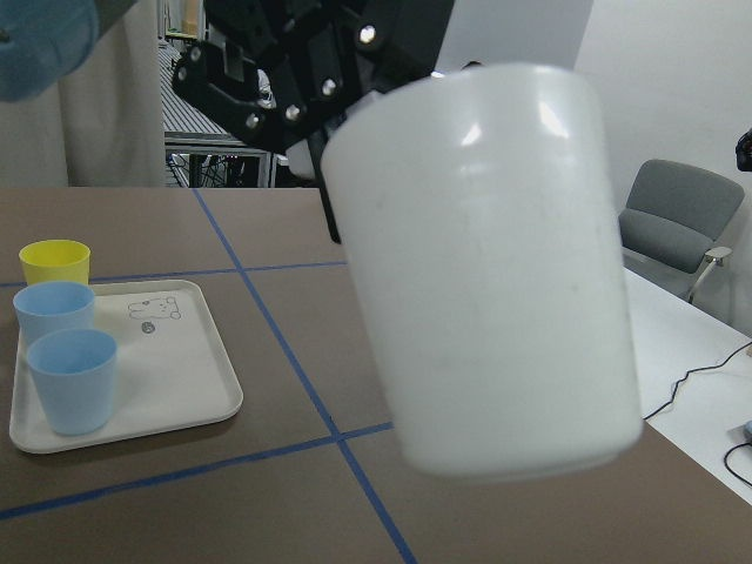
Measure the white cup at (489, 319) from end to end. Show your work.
Actual size: about 14.2 cm
Edges: (451, 75), (514, 478)
Size in the image = sqrt((514 - 451)^2 + (478 - 75)^2) = 408 px
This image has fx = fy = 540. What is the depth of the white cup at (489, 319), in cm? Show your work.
Distance from the camera = focal length * actual size / size in the image = 540 * 14.2 / 408 = 18.8 cm
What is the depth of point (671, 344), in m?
1.146
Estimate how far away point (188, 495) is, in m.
0.495
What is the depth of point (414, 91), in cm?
18.6
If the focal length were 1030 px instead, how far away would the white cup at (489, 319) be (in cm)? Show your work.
Distance from the camera = focal length * actual size / size in the image = 1030 * 14.2 / 408 = 35.8 cm
